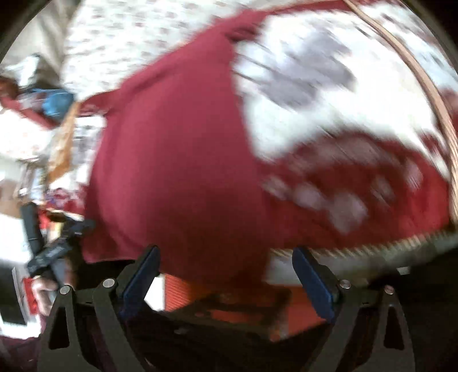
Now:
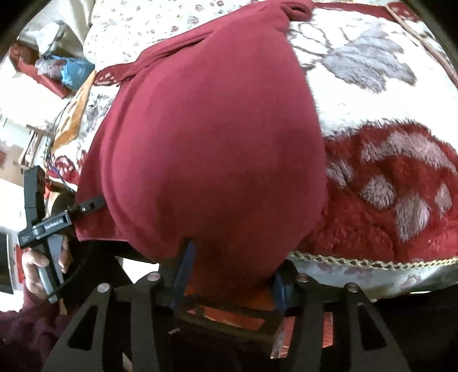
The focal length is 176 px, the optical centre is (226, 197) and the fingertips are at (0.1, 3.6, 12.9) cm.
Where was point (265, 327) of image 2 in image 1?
[266, 320]
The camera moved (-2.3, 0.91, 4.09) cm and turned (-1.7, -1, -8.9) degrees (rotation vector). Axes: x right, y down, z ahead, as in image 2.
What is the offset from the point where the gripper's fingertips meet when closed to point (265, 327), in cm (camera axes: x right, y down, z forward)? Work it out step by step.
In image 1: (266, 320)
Lens distortion: too large to triangulate
Depth: about 24.9 cm
Right of the camera: about 7.2 cm
Down from the camera: about 23.7 cm
Offset = (right, down, depth) - fingertips = (7.2, 23.7, 24.9) - (0.1, 3.6, 12.9) = (7.1, 20.1, 12.0) cm
Would closing now pinch that exact spot? no
